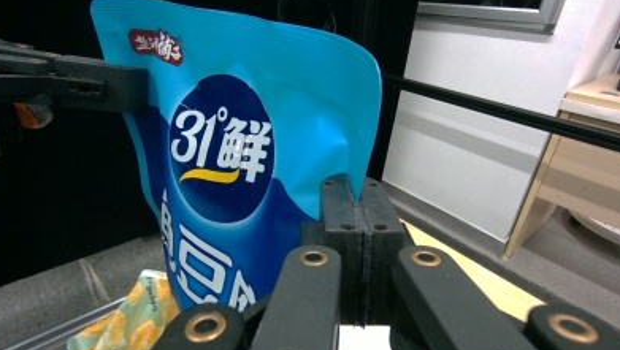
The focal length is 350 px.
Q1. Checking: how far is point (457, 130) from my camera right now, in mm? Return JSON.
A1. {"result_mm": 1491}

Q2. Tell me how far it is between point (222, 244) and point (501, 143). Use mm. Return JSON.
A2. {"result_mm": 1452}

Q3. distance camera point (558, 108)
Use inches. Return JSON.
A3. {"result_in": 46.6}

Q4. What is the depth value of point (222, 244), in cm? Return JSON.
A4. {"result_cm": 17.8}

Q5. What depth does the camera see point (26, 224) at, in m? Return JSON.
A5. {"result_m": 1.109}

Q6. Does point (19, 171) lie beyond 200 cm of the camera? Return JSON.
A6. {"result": false}

